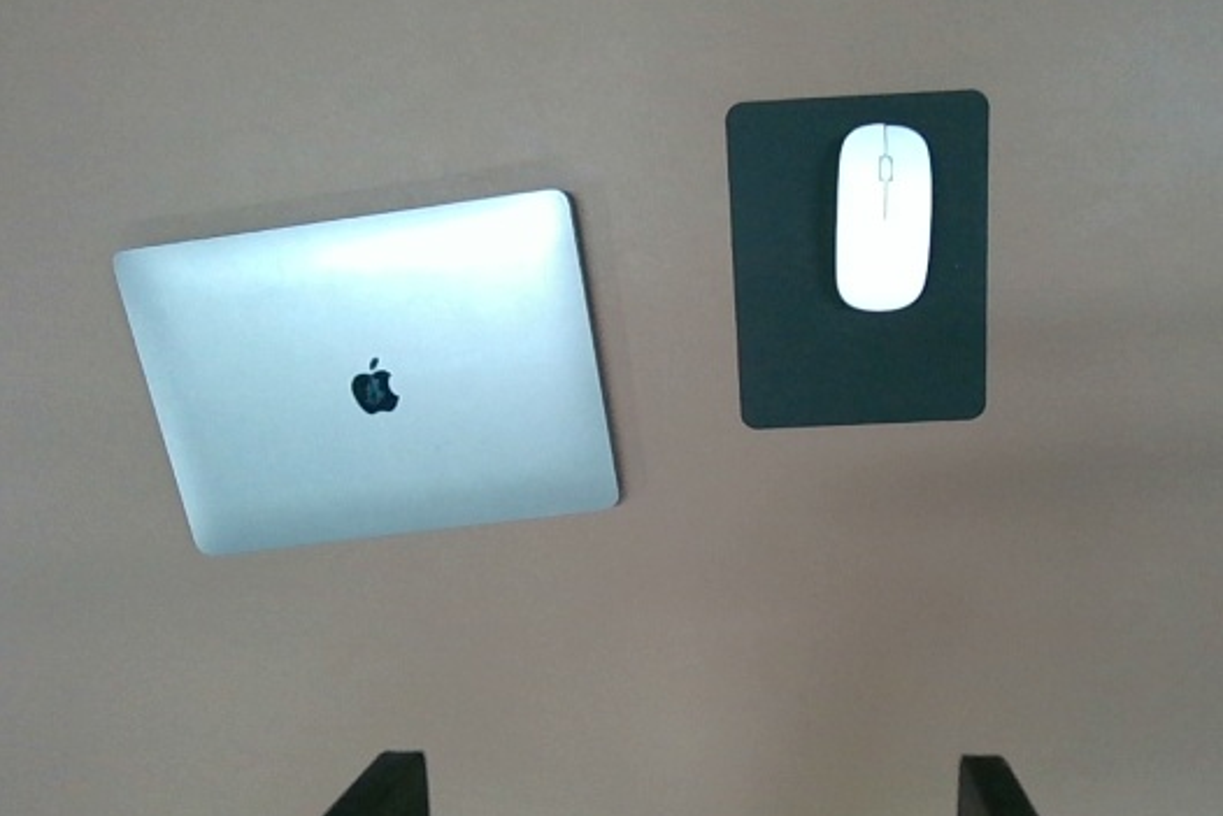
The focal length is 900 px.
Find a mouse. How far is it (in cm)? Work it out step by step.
Position in the image: (884, 201)
Endpoints: (880, 311), (887, 125)
Size in the image = √((887 - 880)² + (311 - 125)²) = 186 px
Real size ≈ 11.3 cm
Depth = focal length × real size / size in the image = 900 × 11.3 / 186 = 54.7 cm
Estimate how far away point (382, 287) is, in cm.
58.6
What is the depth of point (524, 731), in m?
0.673
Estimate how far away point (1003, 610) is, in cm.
64.4
